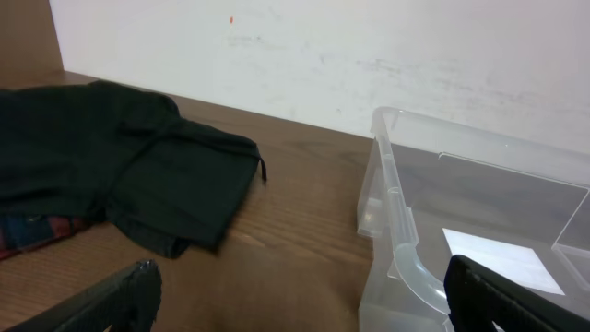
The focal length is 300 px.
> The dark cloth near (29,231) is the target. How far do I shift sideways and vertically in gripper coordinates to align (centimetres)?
Left: 23.3 cm, down: 9.3 cm.
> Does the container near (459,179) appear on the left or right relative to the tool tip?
Right.
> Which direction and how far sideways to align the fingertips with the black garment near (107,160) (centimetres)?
Left: 18.6 cm.
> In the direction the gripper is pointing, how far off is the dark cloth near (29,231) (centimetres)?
13.6 cm.
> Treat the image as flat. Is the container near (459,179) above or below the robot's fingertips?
Above.
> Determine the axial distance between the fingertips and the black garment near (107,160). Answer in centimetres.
19.4 cm.
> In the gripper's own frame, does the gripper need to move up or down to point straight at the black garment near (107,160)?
Down.
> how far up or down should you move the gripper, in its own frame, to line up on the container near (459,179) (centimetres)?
Down: 11.6 cm.
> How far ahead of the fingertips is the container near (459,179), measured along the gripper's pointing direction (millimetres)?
276 mm.
